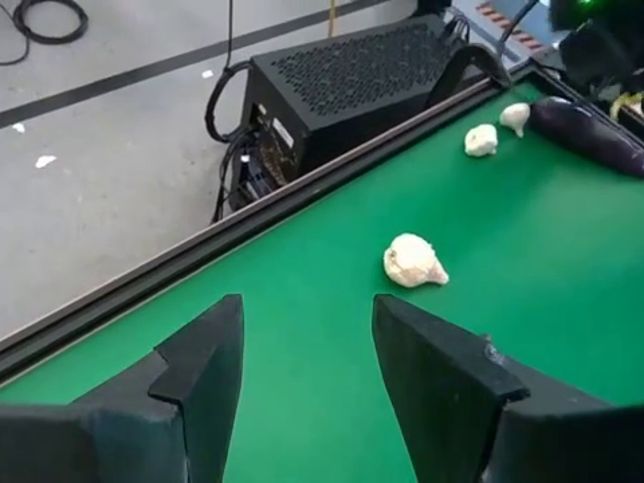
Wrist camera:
Prompt: What distance is the dark purple vegetable near <562, 121> from the camera at? Measure in cm. No need to be exact. Reply in plain English.
Response: The depth is 51 centimeters.

Prompt: Planning a pinch grasp: is the whitish garlic bulb near <413, 266> narrower than the 1.7 centimeters finger gap? True or false?
Response: false

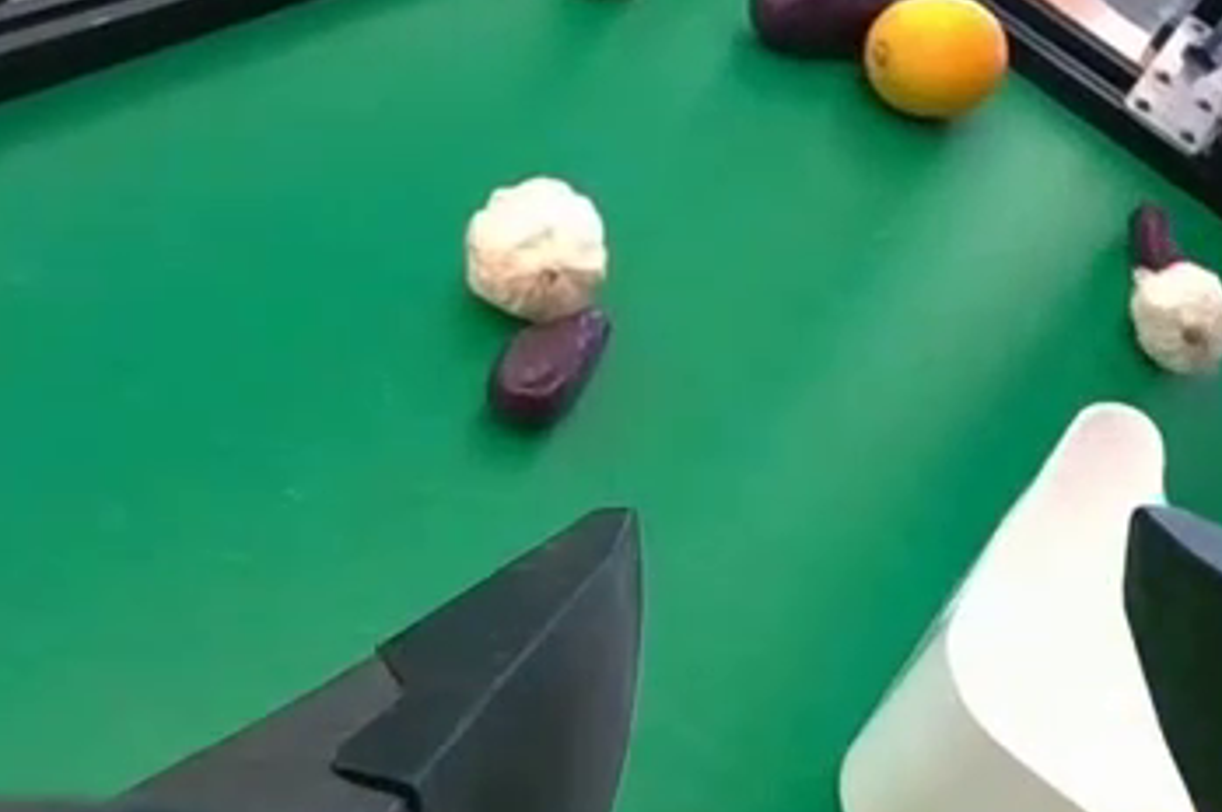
Prompt: What distance is the whitish garlic-like bulb near <533, 229> from the camera at? Measure in cm. No need to be exact. Reply in plain English.
Response: The depth is 36 centimeters.

Prompt: Planning a pinch grasp: is the whitish garlic-like bulb near <533, 229> narrower than the 3 centimeters finger gap? True or false?
Response: false

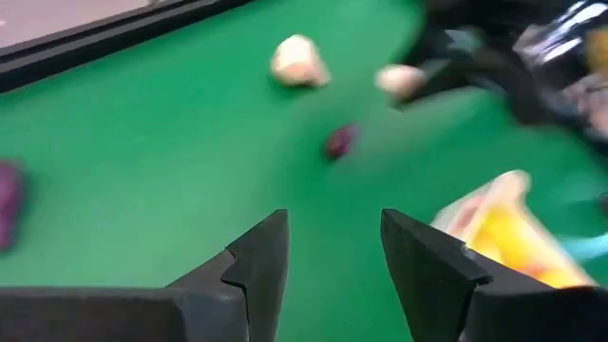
Prompt: What distance is the small purple vegetable near <340, 139> from the camera at? Measure in cm. No need to be exact. Reply in plain English.
Response: The depth is 31 centimeters.

Prompt: Planning a pinch grasp: is the small purple vegetable near <340, 139> narrower than the 4 centimeters finger gap? True or false?
Response: true

